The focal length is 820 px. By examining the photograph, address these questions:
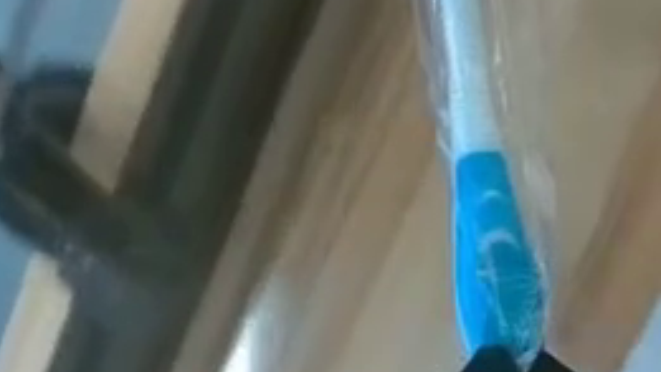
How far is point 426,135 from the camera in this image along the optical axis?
16.6 cm

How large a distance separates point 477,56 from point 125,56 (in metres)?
0.074

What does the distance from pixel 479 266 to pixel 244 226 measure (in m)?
0.081

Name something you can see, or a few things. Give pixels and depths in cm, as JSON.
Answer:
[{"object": "blue toothbrush", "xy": [467, 127], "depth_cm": 11.9}]

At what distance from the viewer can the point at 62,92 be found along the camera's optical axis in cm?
16.5

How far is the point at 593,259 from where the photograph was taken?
0.155 meters

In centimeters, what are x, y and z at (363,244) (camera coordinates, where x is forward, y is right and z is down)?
(17.1, 0.7, 1.2)

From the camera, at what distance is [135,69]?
0.164m

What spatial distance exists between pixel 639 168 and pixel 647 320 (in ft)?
0.096

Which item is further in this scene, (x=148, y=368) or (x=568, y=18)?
(x=148, y=368)

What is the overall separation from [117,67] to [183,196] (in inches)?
1.10

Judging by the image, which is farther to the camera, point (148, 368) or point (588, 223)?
point (148, 368)

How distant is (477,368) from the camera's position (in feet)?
0.317

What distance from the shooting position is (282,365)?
17.9cm

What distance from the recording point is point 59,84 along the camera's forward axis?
0.165 meters

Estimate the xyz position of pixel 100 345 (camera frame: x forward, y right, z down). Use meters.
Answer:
(0.178, -0.048, 0.034)

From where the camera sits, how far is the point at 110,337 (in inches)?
6.99
